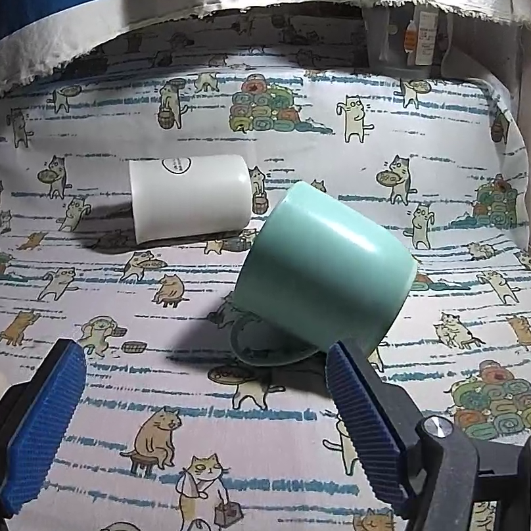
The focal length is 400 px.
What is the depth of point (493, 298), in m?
0.274
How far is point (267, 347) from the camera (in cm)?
24.2
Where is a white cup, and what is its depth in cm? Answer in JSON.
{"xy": [198, 196], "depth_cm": 35.9}
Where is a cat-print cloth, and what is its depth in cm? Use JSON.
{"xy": [205, 507], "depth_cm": 15.6}
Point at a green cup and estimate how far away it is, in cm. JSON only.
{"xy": [325, 276], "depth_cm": 20.6}
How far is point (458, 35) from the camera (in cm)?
39.8
